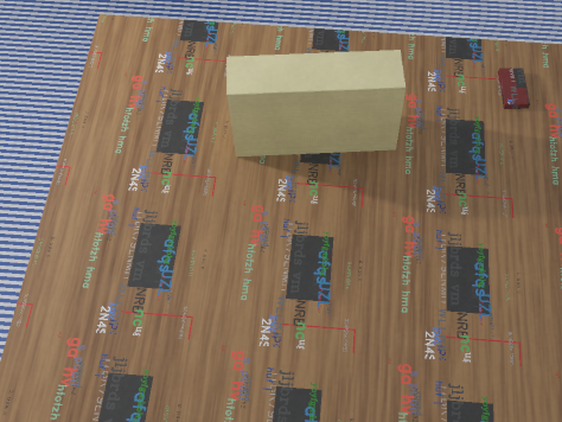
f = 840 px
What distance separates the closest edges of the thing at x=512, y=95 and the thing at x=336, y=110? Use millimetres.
160

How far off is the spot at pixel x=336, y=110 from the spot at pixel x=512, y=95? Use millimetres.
284

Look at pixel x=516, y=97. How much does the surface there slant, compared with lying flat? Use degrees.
1

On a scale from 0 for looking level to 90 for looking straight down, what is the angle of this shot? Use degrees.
62

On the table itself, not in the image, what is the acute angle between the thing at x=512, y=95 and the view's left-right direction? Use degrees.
90

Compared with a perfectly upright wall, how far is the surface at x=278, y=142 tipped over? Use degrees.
0

